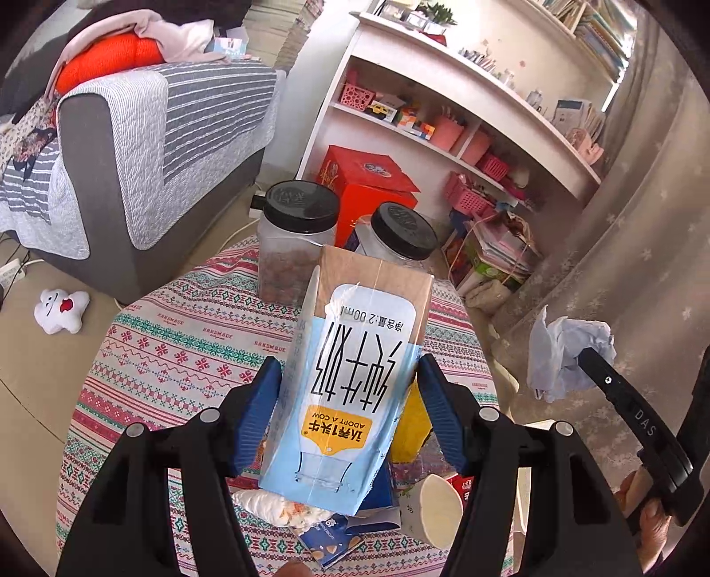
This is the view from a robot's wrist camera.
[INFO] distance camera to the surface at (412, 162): 107.1 centimetres
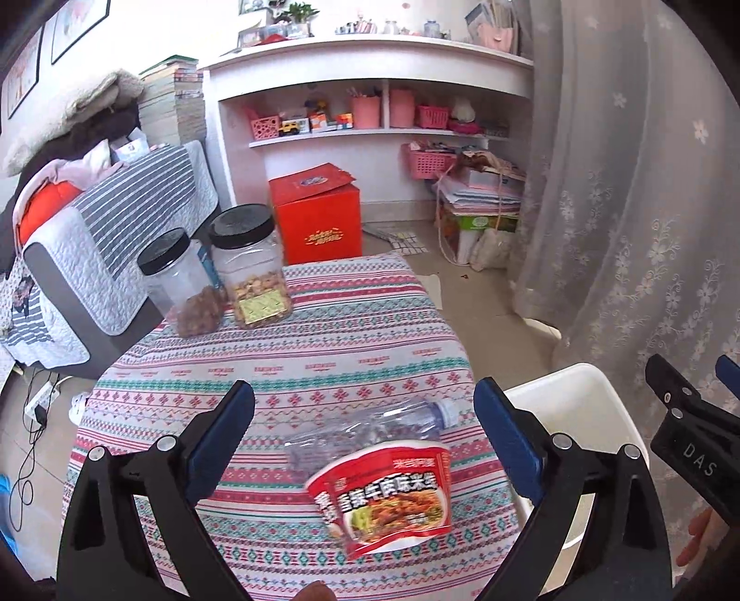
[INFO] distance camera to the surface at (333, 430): 25.6 centimetres
